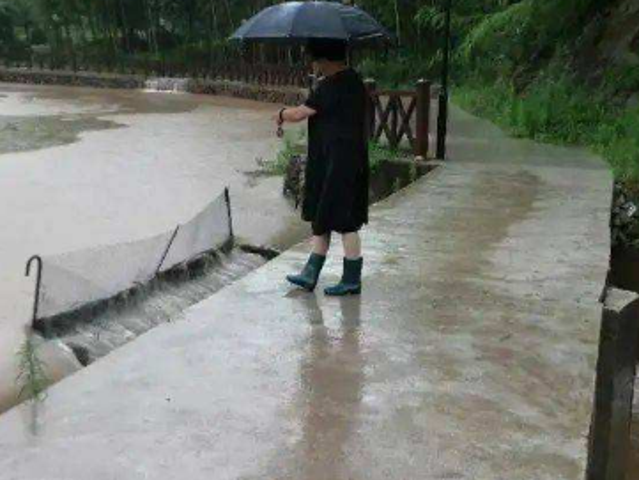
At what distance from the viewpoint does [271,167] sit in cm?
1437

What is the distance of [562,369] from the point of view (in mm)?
4250

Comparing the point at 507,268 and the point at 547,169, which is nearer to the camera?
the point at 507,268

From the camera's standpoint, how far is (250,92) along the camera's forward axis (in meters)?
29.6

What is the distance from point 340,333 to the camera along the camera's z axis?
479 centimetres

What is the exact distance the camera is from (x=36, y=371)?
465 centimetres

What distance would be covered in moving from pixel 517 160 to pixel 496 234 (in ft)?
14.3

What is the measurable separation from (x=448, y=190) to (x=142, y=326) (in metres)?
3.88

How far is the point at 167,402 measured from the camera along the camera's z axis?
12.8ft

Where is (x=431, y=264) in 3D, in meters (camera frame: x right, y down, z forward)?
(0.76, 0.17, 6.26)

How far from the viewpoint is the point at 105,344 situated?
6032mm

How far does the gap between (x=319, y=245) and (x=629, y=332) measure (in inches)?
71.2

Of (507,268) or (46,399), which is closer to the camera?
(46,399)

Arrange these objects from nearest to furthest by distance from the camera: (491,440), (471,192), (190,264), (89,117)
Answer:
(491,440) → (190,264) → (471,192) → (89,117)

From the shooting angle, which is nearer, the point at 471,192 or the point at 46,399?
the point at 46,399

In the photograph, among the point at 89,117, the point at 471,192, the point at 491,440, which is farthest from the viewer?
the point at 89,117

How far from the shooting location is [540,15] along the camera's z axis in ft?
55.0

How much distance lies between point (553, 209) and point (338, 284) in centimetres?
344

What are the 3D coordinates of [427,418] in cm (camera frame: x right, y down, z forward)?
(44, 73, 374)

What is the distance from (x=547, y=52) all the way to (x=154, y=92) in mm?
18130

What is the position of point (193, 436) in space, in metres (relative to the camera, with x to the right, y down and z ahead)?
(-0.48, 0.76, 3.58)

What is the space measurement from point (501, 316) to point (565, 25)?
12881mm

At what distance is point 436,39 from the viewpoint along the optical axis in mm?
26351
